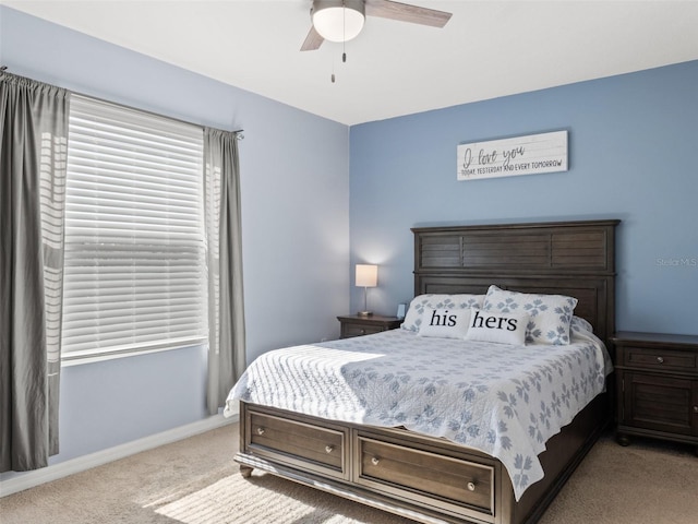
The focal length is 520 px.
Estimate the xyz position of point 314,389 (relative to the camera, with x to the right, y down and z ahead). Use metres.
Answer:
(-0.19, 0.70, 2.88)

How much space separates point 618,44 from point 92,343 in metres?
3.93

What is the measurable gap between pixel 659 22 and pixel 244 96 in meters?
2.99

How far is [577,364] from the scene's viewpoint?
10.6 ft

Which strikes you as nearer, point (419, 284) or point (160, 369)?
point (160, 369)

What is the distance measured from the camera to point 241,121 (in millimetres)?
4320

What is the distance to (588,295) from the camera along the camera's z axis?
4.08 m

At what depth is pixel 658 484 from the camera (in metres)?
2.99

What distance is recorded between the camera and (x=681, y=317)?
149 inches

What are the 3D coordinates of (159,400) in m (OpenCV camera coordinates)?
(-1.35, 0.98, 3.70)

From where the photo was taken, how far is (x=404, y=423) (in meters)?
2.51

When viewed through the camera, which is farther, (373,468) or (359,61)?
(359,61)

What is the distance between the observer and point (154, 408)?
12.0ft

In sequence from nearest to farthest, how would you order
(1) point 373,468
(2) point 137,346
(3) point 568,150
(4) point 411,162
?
(1) point 373,468 → (2) point 137,346 → (3) point 568,150 → (4) point 411,162

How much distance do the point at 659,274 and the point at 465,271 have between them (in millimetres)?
1491

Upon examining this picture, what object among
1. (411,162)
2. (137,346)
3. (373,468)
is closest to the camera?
(373,468)

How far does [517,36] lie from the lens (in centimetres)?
330

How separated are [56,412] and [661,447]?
12.9 ft

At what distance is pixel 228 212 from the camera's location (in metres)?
4.11

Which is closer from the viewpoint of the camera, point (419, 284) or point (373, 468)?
point (373, 468)

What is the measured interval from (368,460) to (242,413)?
0.94 metres

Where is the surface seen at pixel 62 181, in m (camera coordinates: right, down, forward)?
(-1.71, -0.48, 3.10)

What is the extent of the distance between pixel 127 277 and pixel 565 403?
9.34 feet
